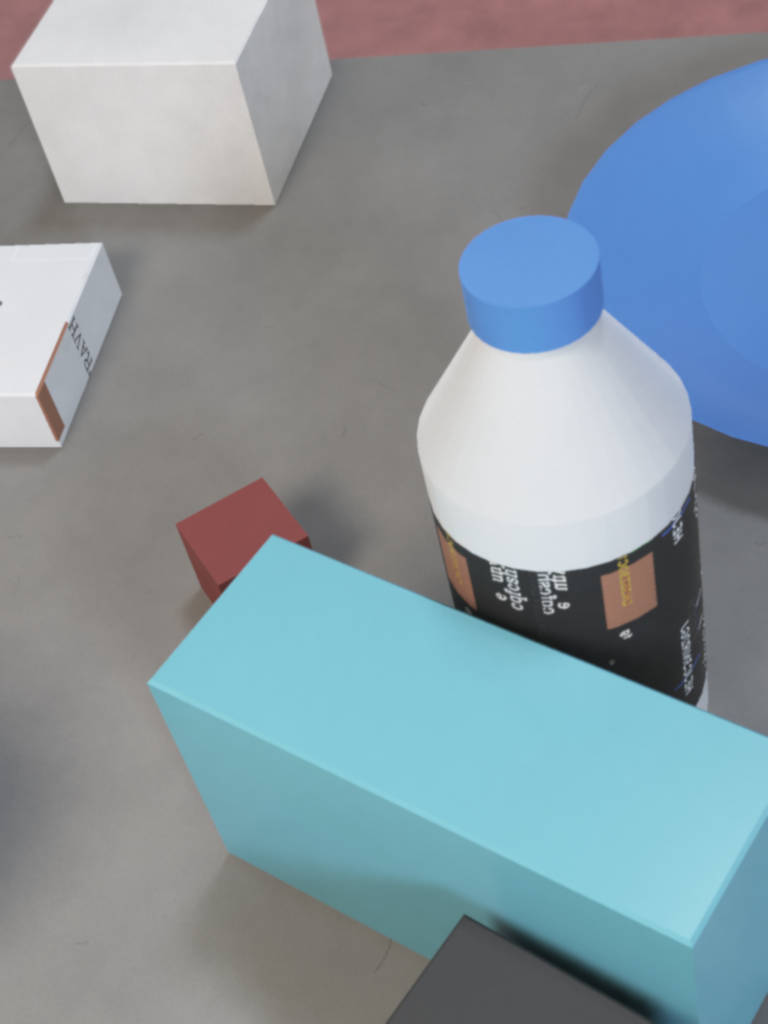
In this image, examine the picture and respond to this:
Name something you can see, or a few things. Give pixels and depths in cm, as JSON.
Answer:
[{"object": "bottle", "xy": [566, 466], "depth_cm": 36.4}]

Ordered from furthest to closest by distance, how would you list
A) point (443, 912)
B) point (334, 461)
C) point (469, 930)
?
point (334, 461) → point (443, 912) → point (469, 930)

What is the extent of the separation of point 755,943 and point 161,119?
1.290 feet

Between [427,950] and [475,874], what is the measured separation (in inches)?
2.49

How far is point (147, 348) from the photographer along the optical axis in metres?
0.608

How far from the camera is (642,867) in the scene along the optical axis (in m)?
0.343

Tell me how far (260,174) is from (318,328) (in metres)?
0.080

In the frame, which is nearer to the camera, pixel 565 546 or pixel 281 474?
pixel 565 546

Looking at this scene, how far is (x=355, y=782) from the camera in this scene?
37.0 centimetres

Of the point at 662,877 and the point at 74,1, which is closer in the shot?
the point at 662,877

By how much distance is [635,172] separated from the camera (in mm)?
596

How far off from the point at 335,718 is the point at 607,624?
0.069 m

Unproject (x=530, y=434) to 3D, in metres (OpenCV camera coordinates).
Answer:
(0.032, -0.017, 0.363)

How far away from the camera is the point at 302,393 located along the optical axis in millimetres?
577

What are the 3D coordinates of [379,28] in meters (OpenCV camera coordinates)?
(-0.006, -0.649, 2.234)

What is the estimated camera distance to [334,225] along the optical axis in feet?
2.089

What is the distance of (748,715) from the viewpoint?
1.504ft

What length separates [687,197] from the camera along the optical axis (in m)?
0.595
